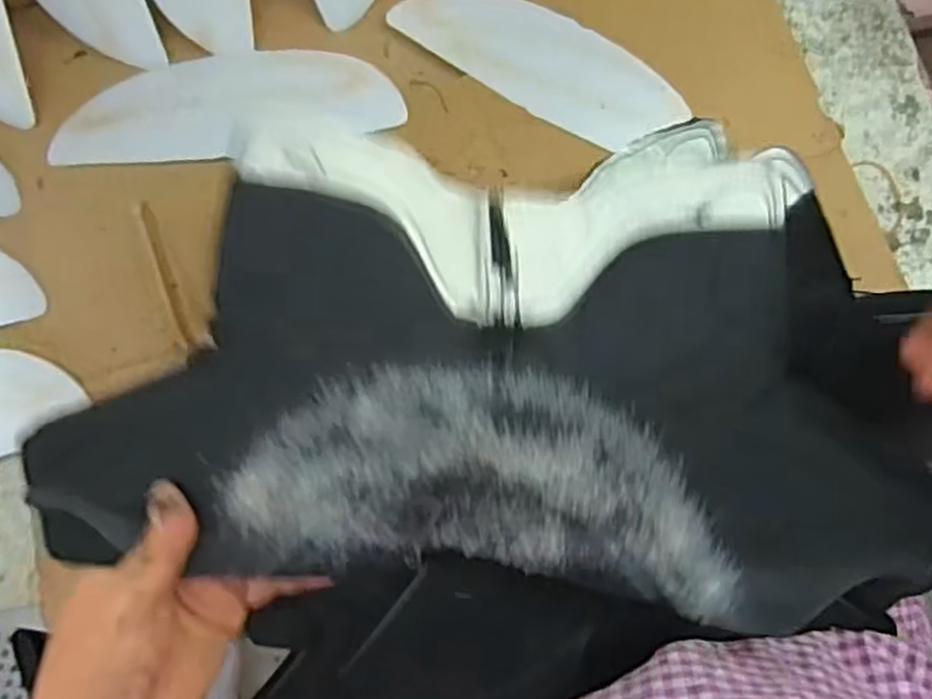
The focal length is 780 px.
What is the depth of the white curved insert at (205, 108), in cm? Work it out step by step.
Edge pixels: (47, 151), (399, 90)
True size ≈ 22.0 cm
Apparent size = sqrt((399 - 47)^2 + (151 - 90)^2) = 357 px
Depth = focal length * true size / apparent size = 780 * 22.0 / 357 = 48.1 cm
